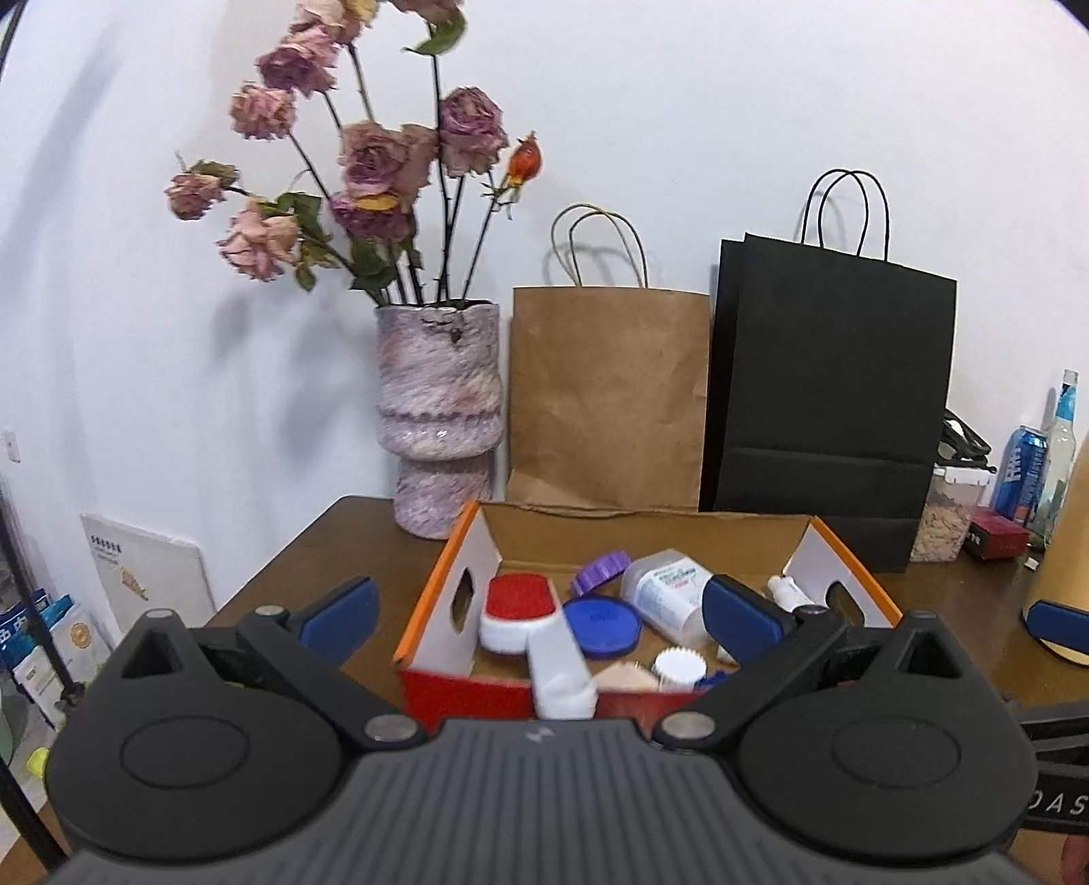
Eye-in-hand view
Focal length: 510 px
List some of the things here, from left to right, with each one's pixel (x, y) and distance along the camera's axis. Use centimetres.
marbled flower vase: [440, 406]; 45.6 cm
red and white brush: [523, 613]; 30.9 cm
purple bottle cap: [599, 571]; 39.2 cm
blue round lid: [602, 627]; 37.1 cm
brown paper bag: [608, 385]; 49.4 cm
white plastic bottle: [665, 587]; 37.0 cm
white bottle cap: [677, 668]; 31.5 cm
black paper bag: [829, 375]; 41.9 cm
clear plastic jar: [954, 493]; 43.2 cm

